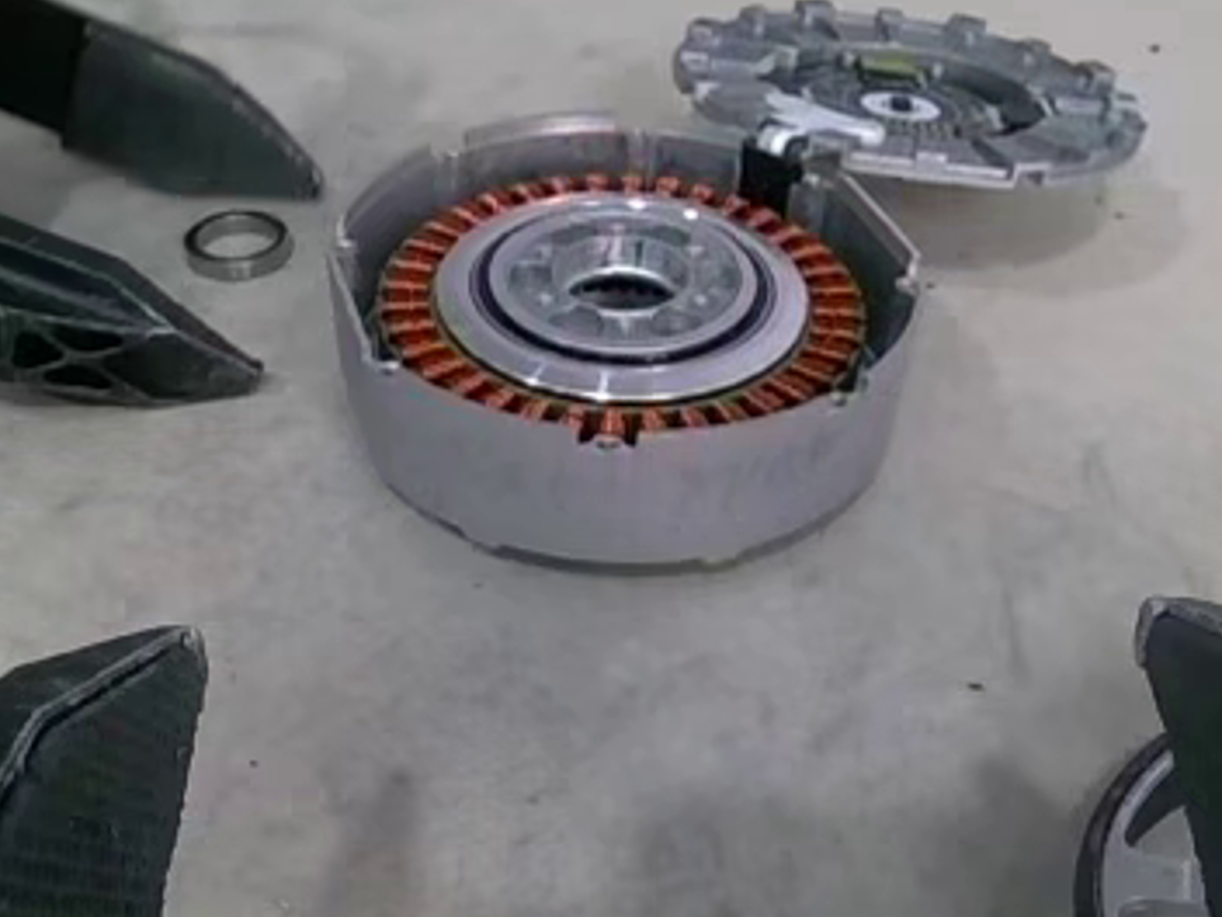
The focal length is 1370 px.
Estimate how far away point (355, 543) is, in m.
0.206
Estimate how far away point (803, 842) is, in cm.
16.9
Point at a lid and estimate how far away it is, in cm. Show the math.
Pixel: (952, 98)
Edges: (674, 68), (1143, 122)
Size in the image = sqrt((1143 - 674)**2 + (122 - 68)**2) = 472 px
Actual size ~ 8.9 cm
Distance = focal length * actual size / size in the image = 1370 * 8.9 / 472 = 25.8 cm
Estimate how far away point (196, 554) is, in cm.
20.2
